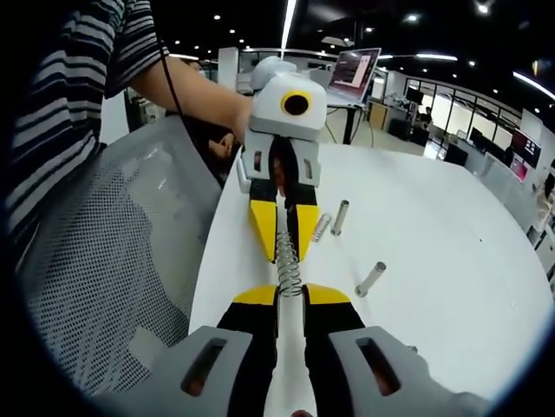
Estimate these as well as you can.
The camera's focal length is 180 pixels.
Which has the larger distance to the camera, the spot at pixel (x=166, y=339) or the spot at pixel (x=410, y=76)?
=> spot at pixel (x=410, y=76)
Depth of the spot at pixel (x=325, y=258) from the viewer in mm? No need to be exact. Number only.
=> 235
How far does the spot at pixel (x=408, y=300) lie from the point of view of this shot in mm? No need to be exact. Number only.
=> 175
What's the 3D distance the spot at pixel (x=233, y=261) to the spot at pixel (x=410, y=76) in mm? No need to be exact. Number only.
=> 6893
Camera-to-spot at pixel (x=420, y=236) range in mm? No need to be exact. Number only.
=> 267
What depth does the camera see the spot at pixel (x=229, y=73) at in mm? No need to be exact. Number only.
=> 4288
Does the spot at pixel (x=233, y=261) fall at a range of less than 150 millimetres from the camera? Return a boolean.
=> false
